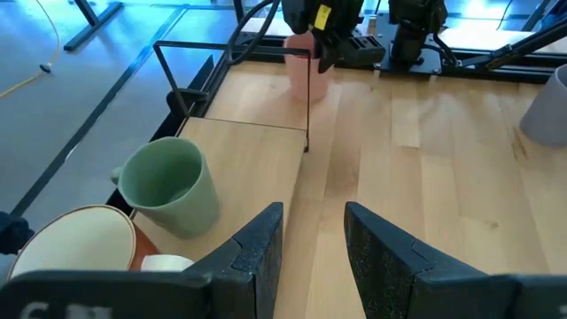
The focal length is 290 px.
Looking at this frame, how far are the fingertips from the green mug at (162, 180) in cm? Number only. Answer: 27.6
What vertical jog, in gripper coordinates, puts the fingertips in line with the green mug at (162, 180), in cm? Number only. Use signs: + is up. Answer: -8.0
